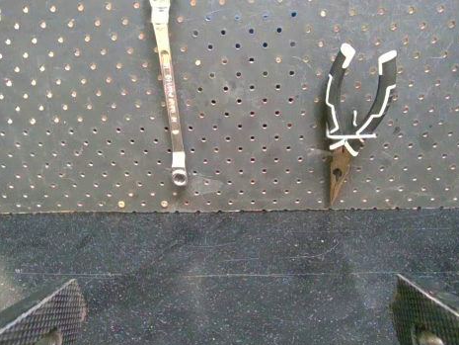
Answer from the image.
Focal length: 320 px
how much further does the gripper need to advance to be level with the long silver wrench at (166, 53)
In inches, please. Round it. 9 in along the approach axis.
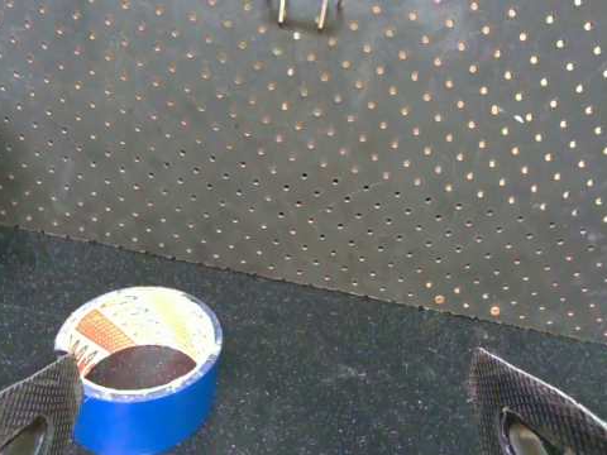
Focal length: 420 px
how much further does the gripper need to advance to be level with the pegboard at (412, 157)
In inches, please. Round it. 10 in along the approach axis.
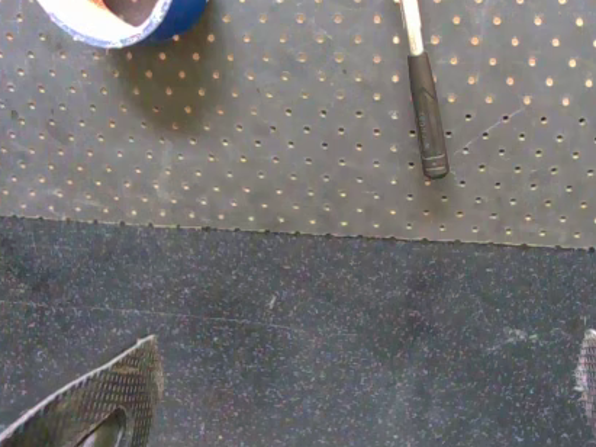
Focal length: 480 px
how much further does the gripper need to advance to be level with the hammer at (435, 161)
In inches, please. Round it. 9 in along the approach axis.
